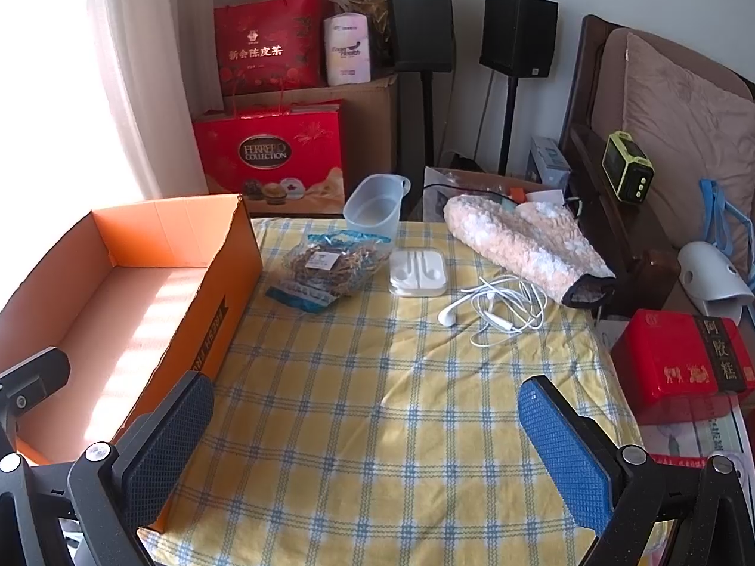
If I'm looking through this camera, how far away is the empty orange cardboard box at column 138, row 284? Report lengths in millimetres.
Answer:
The empty orange cardboard box at column 138, row 284 sits about 386mm away.
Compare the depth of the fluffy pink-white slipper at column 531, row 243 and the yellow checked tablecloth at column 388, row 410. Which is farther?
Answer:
The fluffy pink-white slipper, it's more distant.
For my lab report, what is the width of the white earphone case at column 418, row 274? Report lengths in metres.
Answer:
Just about 0.058m.
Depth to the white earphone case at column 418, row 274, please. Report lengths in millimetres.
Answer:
Estimated at 370mm.
